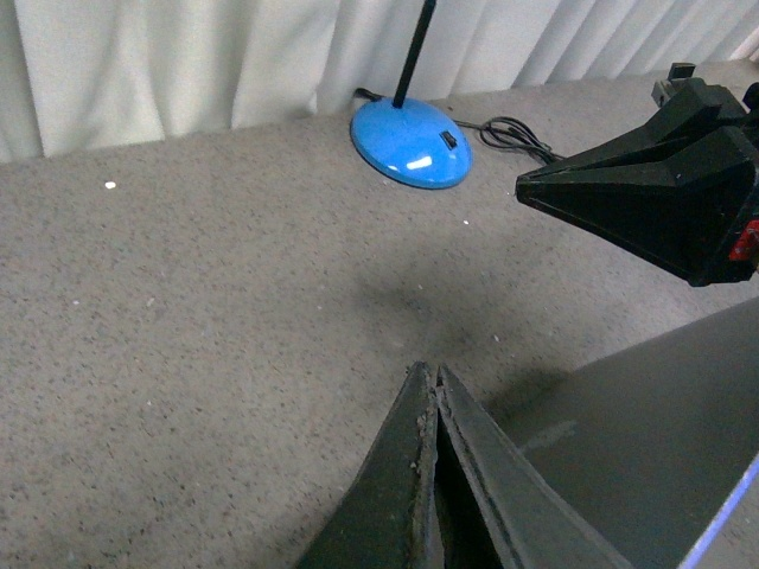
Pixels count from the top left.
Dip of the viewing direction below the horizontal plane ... 49°
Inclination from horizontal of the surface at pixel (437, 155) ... 27°
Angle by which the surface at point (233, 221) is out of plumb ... 90°
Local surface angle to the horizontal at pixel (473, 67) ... 89°
